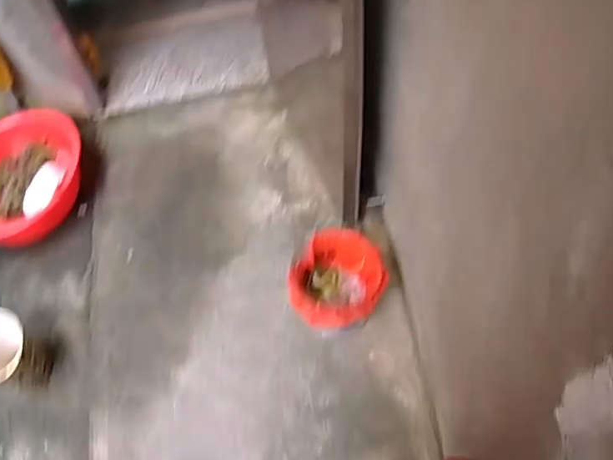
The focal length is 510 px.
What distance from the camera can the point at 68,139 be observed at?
1788mm

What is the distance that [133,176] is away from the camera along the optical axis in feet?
6.06

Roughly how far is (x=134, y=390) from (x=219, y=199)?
72.5cm

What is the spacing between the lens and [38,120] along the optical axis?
185.4 centimetres

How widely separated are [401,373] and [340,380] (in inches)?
6.79

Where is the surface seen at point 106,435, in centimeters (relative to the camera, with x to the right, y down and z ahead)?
(-56.6, 61.3, 133.7)

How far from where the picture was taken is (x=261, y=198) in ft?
5.82

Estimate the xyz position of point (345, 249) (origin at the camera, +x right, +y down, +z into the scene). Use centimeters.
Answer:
(10.7, 5.2, 138.7)

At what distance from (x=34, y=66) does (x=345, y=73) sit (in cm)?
131.0

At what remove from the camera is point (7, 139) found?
1817 mm

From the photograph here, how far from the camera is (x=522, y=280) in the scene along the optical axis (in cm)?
74.3

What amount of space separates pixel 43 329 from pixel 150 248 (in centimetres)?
48.2

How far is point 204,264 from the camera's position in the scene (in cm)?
162.5

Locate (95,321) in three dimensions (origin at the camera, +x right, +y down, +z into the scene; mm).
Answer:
(-676, 301, 1541)

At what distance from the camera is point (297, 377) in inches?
55.90

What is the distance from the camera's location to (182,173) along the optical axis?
186.3 centimetres

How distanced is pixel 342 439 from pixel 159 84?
158.6 cm
